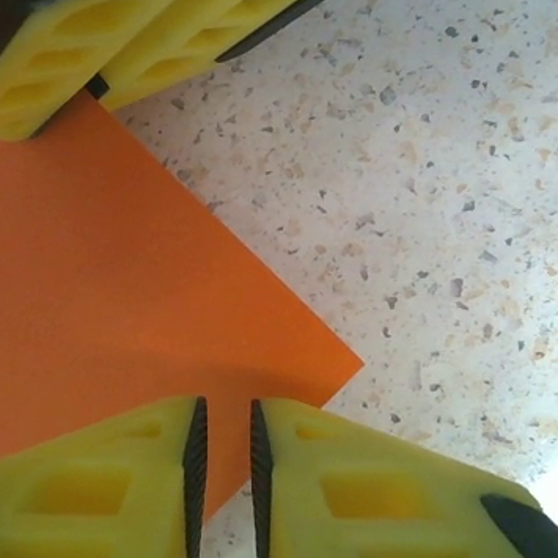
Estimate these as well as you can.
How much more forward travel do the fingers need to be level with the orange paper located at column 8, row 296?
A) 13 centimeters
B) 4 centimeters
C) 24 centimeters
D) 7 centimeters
B
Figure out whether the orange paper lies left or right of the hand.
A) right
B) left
B
